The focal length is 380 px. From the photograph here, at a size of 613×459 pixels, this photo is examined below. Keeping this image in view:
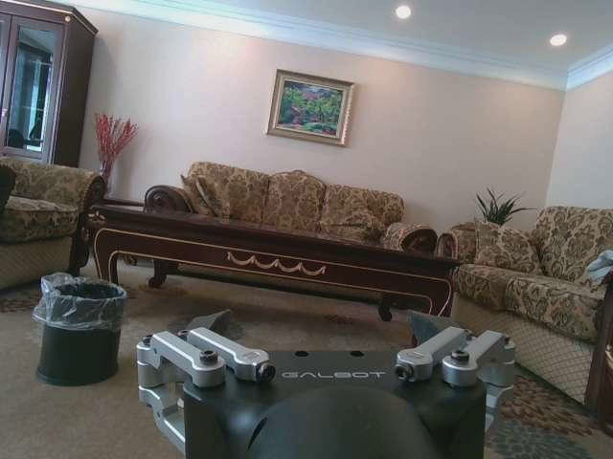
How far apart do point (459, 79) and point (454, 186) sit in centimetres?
109.5

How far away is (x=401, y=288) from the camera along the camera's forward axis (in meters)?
1.743

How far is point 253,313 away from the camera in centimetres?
217.1

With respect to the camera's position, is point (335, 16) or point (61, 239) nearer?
point (61, 239)

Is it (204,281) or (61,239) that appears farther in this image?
(204,281)

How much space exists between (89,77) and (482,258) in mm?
3836

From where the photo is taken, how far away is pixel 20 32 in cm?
321.0

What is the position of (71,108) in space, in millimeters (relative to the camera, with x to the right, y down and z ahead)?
(-2118, -1132, 3409)

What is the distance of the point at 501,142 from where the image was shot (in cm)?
384.0

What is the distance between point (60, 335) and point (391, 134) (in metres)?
3.408

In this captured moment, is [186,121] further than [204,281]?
Yes

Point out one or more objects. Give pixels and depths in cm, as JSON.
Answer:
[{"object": "bin", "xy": [79, 328], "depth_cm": 106.5}, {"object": "table", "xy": [279, 252], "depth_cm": 170.7}]

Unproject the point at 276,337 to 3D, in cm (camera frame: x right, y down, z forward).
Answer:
(-12.4, 50.9, 180.1)

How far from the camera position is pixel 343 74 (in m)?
3.748

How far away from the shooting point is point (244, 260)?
5.597 feet

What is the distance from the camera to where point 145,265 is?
9.323 ft

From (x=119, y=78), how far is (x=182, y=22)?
32.84 inches

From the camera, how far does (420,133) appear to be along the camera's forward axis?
12.475ft
